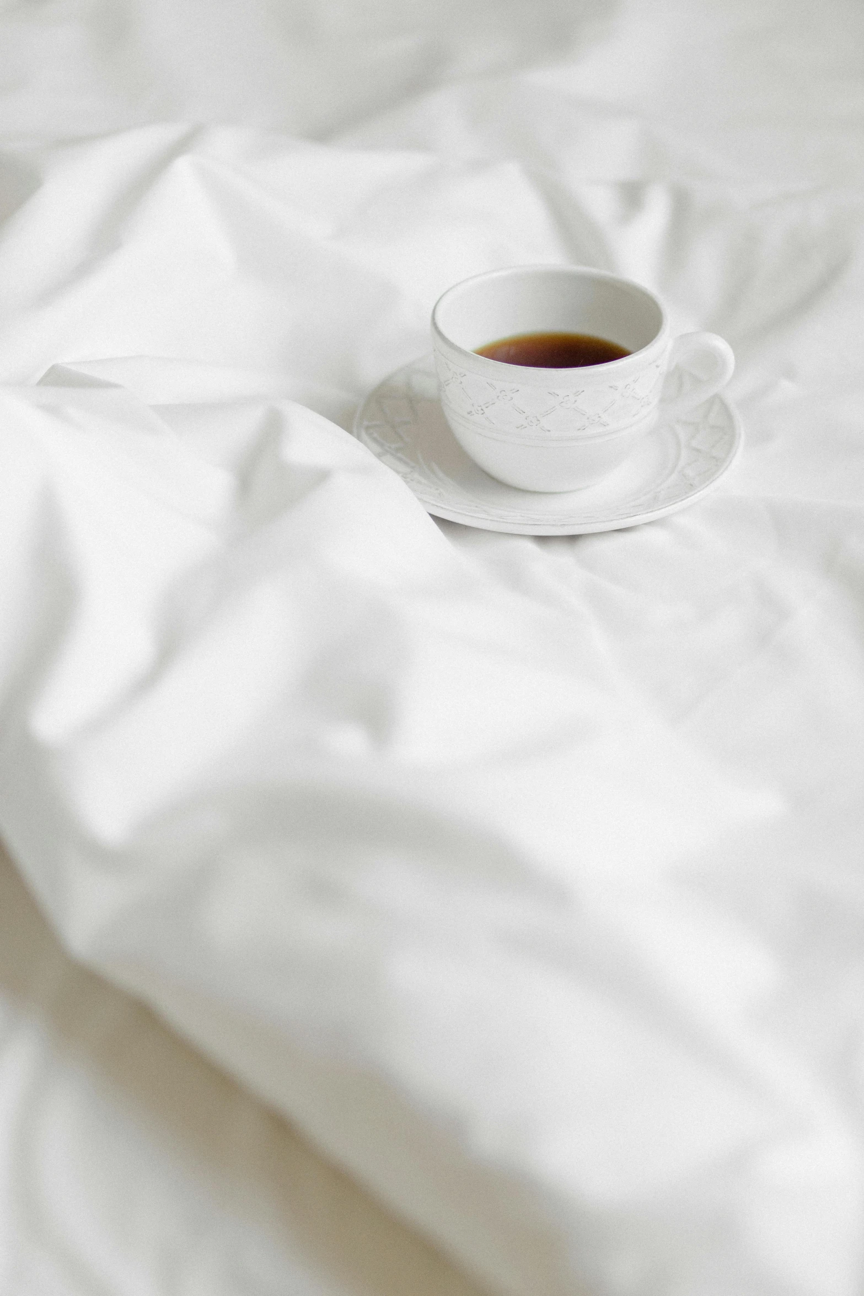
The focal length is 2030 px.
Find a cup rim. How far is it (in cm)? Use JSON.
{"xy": [543, 371], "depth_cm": 75.0}
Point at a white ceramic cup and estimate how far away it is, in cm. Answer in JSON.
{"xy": [561, 401], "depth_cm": 75.4}
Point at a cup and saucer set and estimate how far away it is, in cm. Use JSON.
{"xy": [556, 406], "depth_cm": 75.5}
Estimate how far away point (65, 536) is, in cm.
62.8
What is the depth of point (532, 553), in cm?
75.9
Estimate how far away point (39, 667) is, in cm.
61.0
